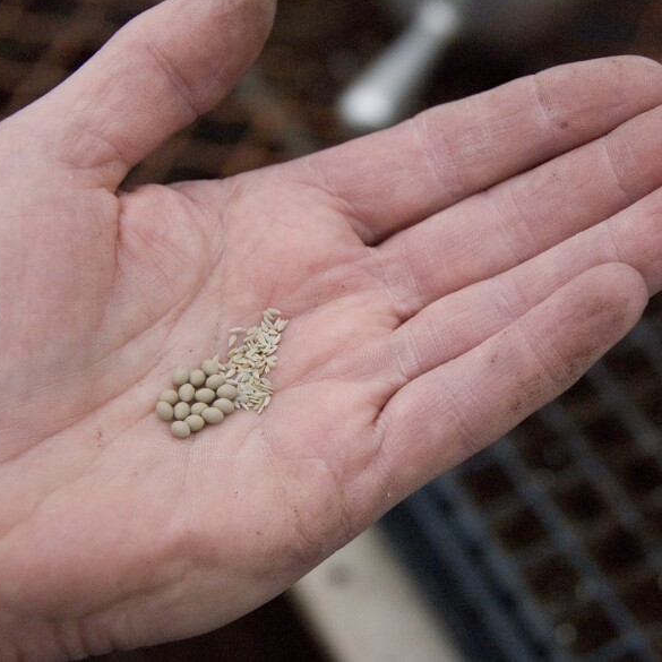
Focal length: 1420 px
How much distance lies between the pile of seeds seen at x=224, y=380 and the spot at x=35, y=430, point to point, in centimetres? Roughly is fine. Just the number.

4

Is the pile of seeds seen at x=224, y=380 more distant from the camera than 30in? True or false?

false

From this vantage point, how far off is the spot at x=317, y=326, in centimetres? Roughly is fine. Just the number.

29

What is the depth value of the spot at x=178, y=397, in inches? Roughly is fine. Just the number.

11

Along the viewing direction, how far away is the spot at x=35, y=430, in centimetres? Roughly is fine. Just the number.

27

